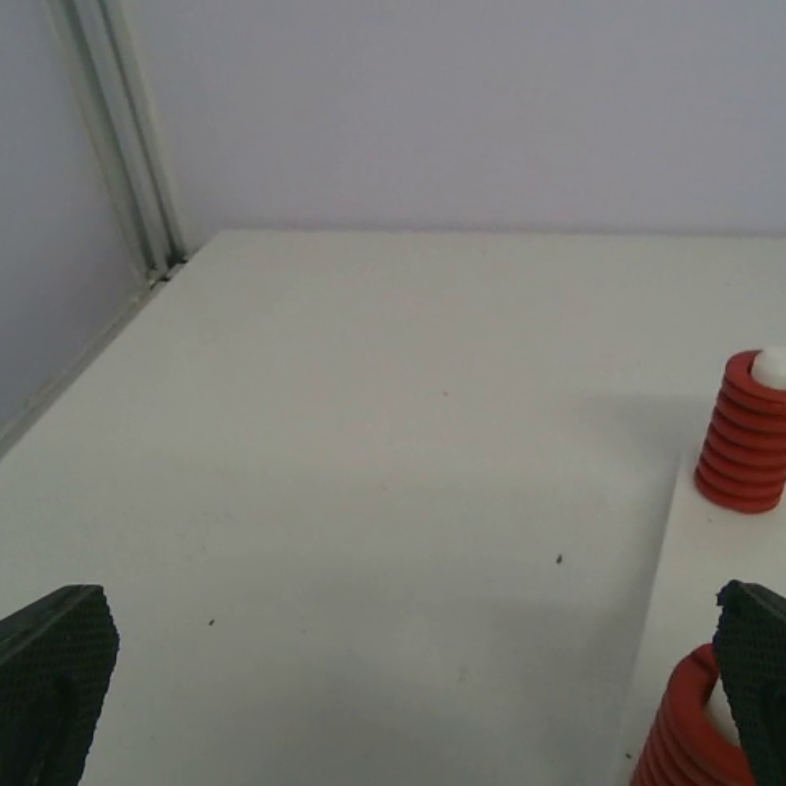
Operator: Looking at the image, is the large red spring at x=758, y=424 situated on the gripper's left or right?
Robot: right
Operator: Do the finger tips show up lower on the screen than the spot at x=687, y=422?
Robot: yes
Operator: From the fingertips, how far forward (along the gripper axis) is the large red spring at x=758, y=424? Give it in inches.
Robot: 4.4 in
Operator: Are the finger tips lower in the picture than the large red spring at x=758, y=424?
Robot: yes
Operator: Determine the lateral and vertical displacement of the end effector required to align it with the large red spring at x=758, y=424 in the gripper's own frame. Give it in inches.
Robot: right 4.5 in, down 1.0 in
